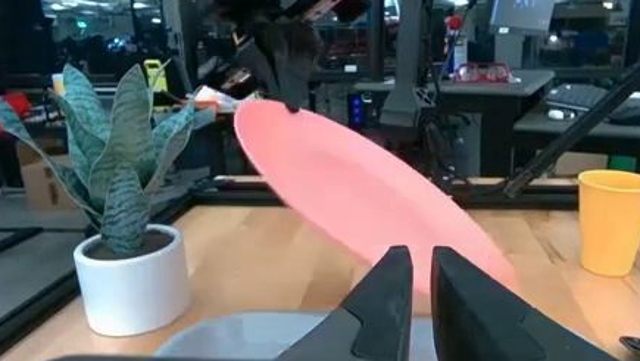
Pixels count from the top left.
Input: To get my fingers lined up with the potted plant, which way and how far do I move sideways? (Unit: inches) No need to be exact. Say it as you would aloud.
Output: left: nine inches
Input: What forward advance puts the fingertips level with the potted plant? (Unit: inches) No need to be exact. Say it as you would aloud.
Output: eleven inches
